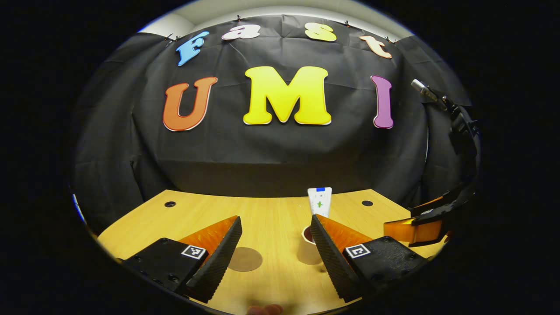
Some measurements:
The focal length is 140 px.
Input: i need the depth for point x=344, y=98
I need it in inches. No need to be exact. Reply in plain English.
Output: In camera coordinates, point x=344, y=98 has a depth of 19 inches.
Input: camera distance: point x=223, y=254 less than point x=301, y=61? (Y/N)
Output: Y.
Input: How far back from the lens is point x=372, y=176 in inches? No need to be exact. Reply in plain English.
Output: Point x=372, y=176 appears at a camera distance of 22 inches.
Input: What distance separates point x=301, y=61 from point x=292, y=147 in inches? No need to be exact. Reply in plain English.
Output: The distance from point x=301, y=61 to point x=292, y=147 is 18 inches.
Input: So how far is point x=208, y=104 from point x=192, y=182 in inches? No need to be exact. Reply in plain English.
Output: From point x=208, y=104 to point x=192, y=182 it is 15 inches.
